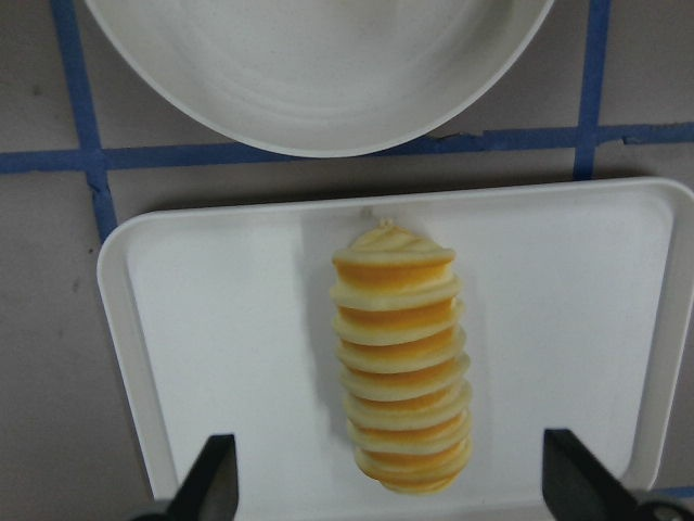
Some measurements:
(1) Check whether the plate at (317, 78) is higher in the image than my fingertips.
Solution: yes
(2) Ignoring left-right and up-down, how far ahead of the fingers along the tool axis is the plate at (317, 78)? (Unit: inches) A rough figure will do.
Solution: 3 inches
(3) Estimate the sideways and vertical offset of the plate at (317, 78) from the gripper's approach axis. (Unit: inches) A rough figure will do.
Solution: left 1 inch, then up 5 inches
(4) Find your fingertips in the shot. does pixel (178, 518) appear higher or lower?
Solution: lower
